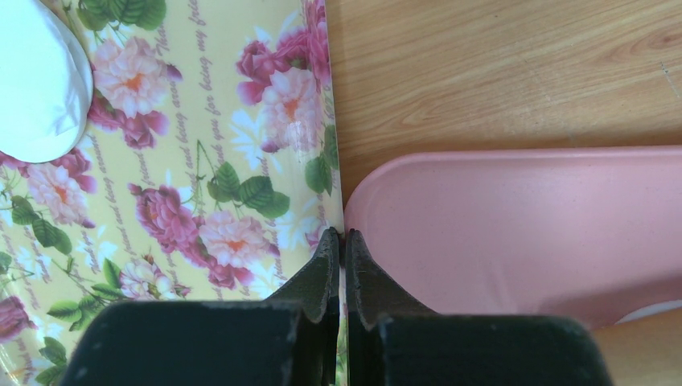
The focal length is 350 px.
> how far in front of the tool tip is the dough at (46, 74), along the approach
Looks like 0.047 metres.
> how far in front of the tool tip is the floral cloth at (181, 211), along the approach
Looks like 0.015 metres.
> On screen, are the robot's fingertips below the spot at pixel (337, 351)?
No.
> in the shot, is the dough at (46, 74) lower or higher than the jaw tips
The dough at (46, 74) is higher in the shot.
